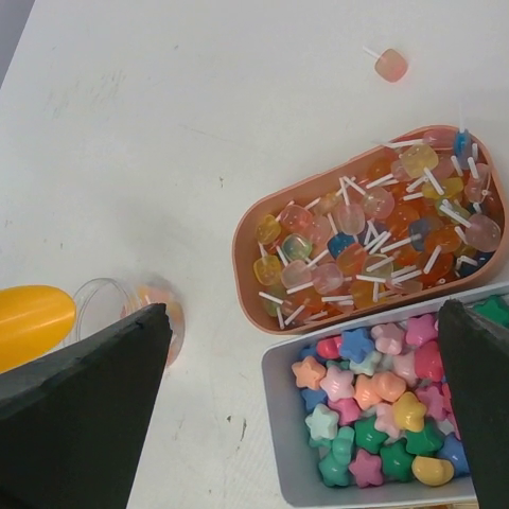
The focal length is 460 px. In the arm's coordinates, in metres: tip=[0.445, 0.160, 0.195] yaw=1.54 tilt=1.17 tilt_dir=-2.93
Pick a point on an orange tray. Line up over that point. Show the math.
Orange tray: at (306, 190)
Spot straight below the gripper: (437, 338)
Error right in the image ≈ -0.077 m
Error up in the image ≈ 0.106 m
Image right, in the arm's axes = (cos(yaw), sin(yaw)) = (cos(1.54), sin(1.54)) = (0.031, 1.000)
Image up, in the arm's axes = (-sin(yaw), cos(yaw)) = (-1.000, 0.031)
Move = error right × image right + error up × image up = -0.077 × (0.031, 1.000) + 0.106 × (-1.000, 0.031) = (-0.108, -0.074) m
Target = tip + move = (0.445, 0.160) + (-0.108, -0.074) = (0.337, 0.086) m
Length of the move = √((-0.108)² + (-0.074)²) = 0.131 m
Lined up before moving (within 0.02 m)? 0.131 ≥ 0.02, so no
